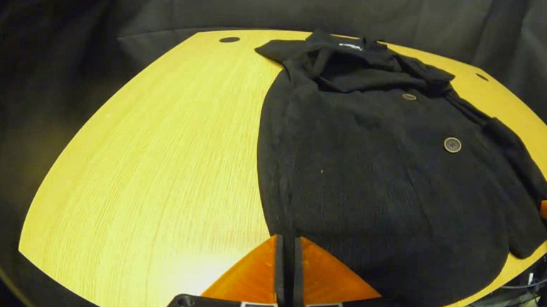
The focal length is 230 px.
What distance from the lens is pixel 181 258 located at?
0.128m

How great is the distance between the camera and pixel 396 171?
0.178 m

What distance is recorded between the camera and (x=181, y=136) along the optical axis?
0.219 metres

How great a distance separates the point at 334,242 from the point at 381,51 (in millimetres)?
440

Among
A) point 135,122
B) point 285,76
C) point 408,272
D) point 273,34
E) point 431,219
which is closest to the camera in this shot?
point 408,272

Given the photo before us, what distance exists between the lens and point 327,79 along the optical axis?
28.5cm

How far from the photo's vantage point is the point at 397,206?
15.2 centimetres

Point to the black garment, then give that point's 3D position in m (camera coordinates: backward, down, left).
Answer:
(378, 174), at (-0.177, 0.021, -0.089)

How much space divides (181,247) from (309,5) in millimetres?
855

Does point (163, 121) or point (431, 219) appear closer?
point (431, 219)

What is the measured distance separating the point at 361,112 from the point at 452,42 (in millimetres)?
820

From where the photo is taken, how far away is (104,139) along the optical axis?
8.37 inches

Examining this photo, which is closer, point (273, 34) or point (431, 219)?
point (431, 219)

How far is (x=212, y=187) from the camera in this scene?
17.4cm

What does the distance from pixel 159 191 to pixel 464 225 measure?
25.9 centimetres

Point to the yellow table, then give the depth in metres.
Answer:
(150,160), 0.192 metres

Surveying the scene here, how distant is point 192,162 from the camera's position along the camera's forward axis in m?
0.193

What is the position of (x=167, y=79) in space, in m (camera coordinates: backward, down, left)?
(-0.327, -0.137, 0.180)

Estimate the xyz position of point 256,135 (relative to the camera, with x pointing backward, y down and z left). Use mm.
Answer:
(-222, -20, 17)
